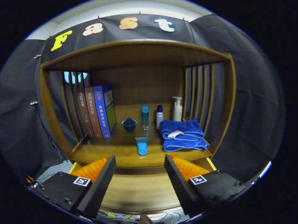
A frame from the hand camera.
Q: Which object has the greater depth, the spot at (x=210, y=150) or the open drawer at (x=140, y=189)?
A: the spot at (x=210, y=150)
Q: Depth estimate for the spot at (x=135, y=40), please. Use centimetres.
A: 15.3 centimetres
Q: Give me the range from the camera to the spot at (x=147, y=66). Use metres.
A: 0.498 metres
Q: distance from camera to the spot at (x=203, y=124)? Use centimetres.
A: 39.5 centimetres
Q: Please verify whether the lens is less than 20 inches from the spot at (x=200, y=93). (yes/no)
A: yes
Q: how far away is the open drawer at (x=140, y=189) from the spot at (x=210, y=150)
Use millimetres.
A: 311 millimetres
